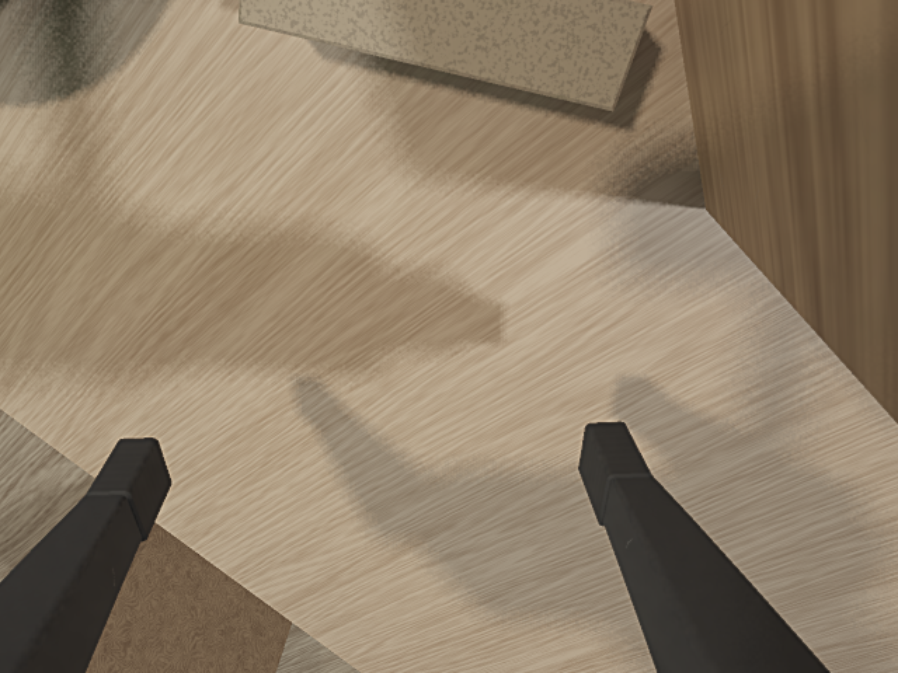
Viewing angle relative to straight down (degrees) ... 31
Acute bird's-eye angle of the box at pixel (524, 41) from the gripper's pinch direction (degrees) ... 13
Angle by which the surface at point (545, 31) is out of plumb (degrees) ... 90
